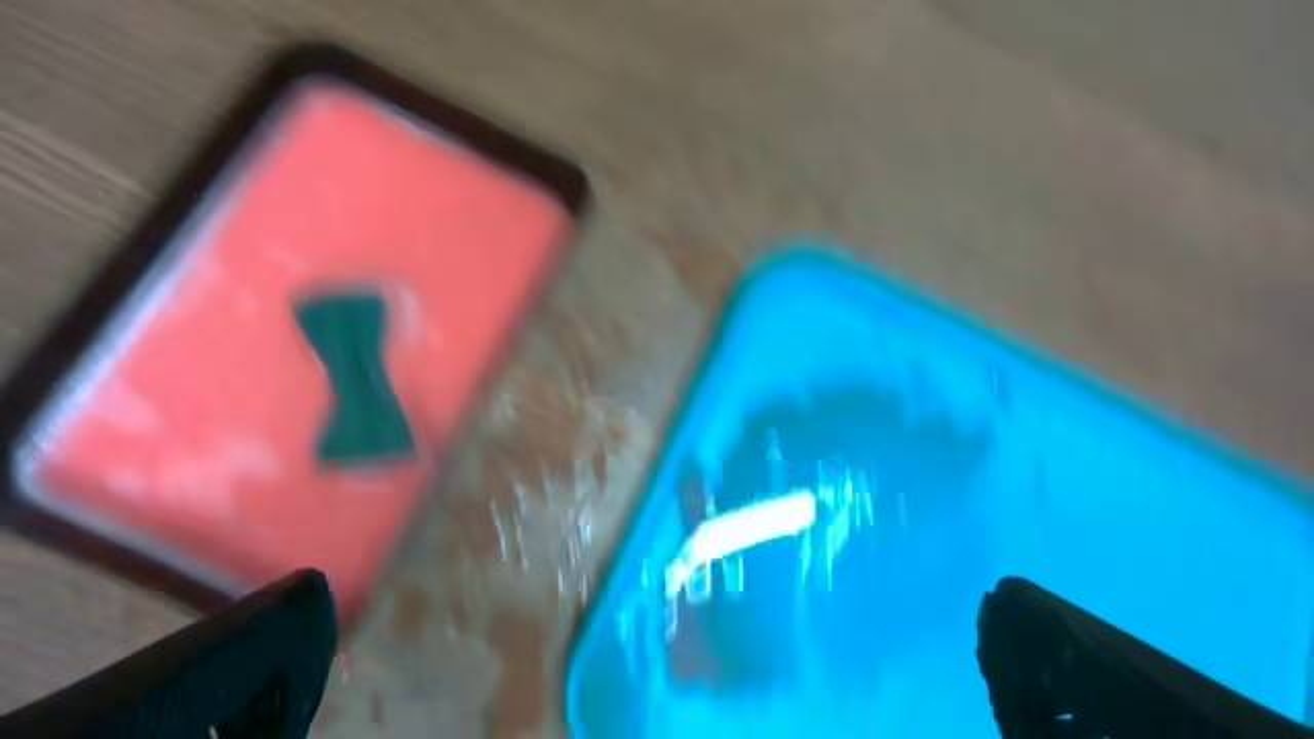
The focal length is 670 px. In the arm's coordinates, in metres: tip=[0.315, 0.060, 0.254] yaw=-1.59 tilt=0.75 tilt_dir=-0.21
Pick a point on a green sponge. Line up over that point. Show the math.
Green sponge: pixel (366, 438)
Going straight down, the gripper lands at: (567, 574)
Error right in the picture: about -0.103 m
Error up in the picture: about 0.065 m
Picture right, in the arm's axes = (cos(yaw), sin(yaw)) = (cos(-1.59), sin(-1.59)) = (-0.019, -1.000)
Picture up, in the arm's axes = (-sin(yaw), cos(yaw)) = (1.000, -0.019)
Move = error right * picture right + error up * picture up = -0.103 * (-0.019, -1.000) + 0.065 * (1.000, -0.019) = (0.067, 0.102) m
New position = tip + move = (0.315, 0.060) + (0.067, 0.102) = (0.382, 0.162) m
Distance to move = sqrt(0.067^2 + 0.102^2) = 0.122 m
Lined up already (within 0.02 m)? 0.122 >= 0.02, so no
